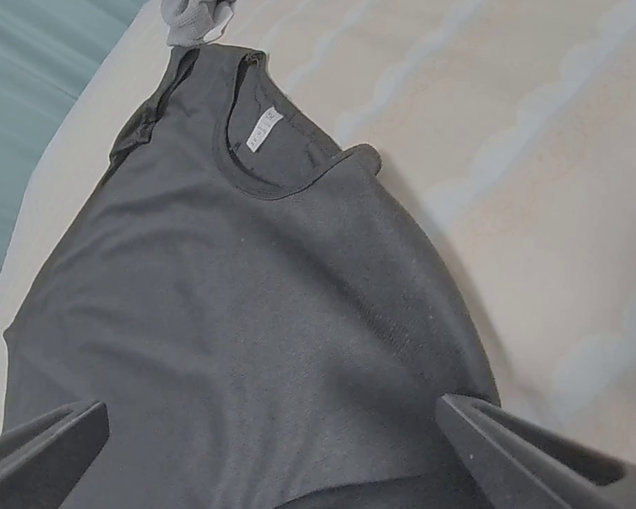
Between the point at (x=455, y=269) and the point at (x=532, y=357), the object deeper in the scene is the point at (x=455, y=269).
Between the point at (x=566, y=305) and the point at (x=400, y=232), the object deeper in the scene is the point at (x=400, y=232).
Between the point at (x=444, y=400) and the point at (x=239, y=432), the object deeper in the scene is the point at (x=239, y=432).
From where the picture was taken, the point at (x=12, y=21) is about 993 millimeters away.
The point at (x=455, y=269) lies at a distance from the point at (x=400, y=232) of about 25 millimeters.
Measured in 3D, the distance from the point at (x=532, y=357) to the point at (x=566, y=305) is 19 millimeters.
